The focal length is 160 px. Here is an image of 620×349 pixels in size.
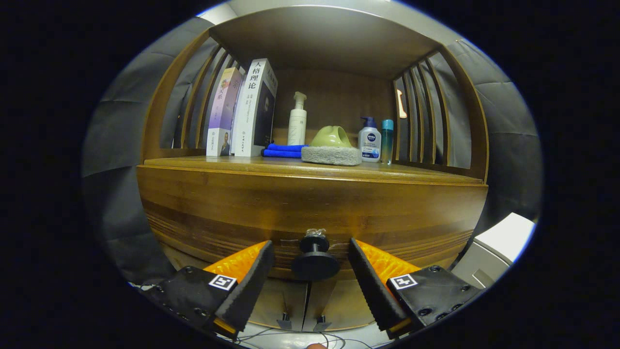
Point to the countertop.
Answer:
(203, 162)

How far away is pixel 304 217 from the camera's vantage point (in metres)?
0.14

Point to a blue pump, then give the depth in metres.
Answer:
(369, 139), 0.381 metres

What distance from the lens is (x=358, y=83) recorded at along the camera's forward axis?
0.44 metres

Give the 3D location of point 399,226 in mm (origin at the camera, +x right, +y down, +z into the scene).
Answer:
(88, 54, 142)

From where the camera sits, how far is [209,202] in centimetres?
13.5

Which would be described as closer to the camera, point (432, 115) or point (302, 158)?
point (302, 158)

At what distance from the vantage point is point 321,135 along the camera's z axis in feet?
0.63

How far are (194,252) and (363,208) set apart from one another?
0.22 m

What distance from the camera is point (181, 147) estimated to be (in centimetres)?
22.6

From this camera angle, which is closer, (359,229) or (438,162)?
(359,229)

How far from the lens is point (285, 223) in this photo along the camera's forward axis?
13.9cm

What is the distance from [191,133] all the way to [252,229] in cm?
28.1

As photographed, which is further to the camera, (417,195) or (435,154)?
(435,154)

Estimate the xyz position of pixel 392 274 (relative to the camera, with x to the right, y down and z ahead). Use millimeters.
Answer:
(52, 71, 78)

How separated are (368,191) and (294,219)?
0.238ft

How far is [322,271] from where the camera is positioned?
112 mm

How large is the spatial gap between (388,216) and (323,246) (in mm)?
70

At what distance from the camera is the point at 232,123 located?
11.59 inches
